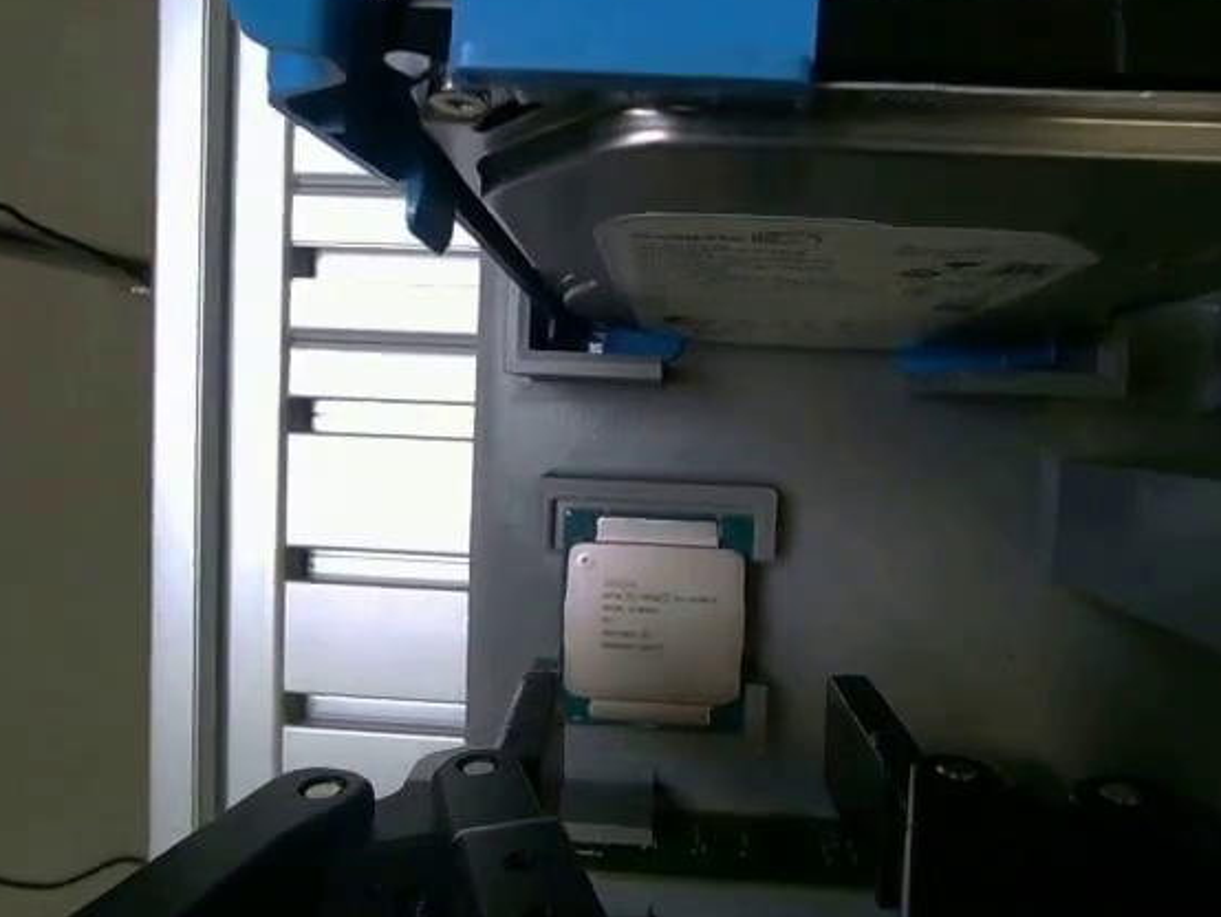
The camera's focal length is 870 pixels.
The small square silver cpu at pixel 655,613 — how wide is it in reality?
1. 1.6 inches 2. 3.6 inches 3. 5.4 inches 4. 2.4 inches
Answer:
1. 1.6 inches
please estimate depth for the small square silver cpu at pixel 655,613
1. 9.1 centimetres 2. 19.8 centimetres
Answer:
2. 19.8 centimetres
